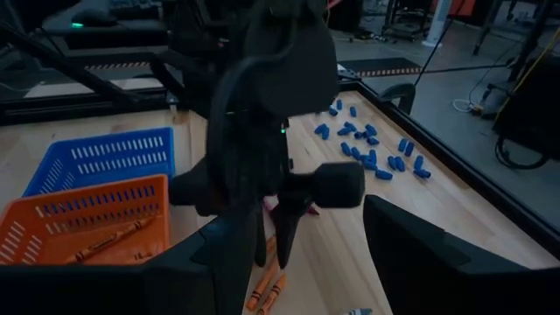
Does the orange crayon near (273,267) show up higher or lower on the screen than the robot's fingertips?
The orange crayon near (273,267) is lower in the image.
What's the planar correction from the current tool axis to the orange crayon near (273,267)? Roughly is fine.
It's 2cm left and 16cm down in the gripper's frame.
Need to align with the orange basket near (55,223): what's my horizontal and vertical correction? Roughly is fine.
Move the gripper 26cm left and 12cm down.
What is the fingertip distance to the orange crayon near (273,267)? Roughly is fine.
The gap is 22cm.
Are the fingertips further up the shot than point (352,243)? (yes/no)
Yes.
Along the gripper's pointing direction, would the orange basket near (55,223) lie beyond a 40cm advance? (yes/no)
No
